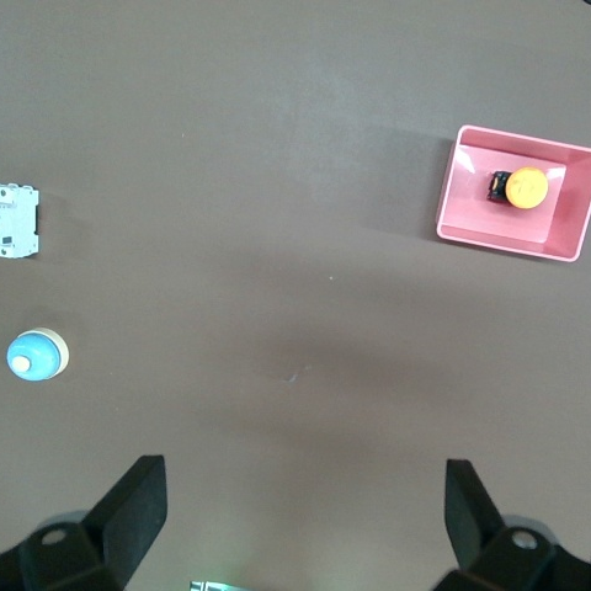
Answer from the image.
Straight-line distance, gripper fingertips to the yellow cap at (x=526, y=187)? 375 mm
